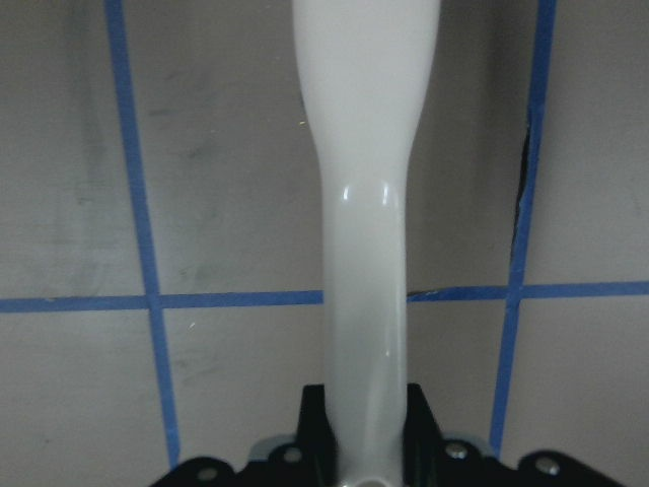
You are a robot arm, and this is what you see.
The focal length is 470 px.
The spot at pixel 224,136 is how far from the camera?
[a] 506 millimeters
[b] 275 millimeters
b
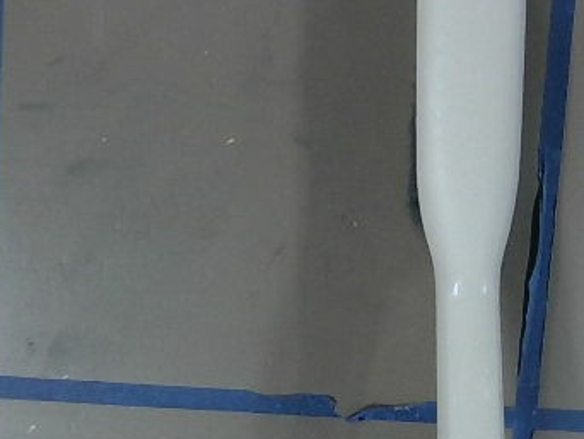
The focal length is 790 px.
The spot at pixel 528,152 is how far from the camera?
[a] 563 millimeters
[b] 114 millimeters
[c] 194 millimeters
[d] 330 millimeters
d
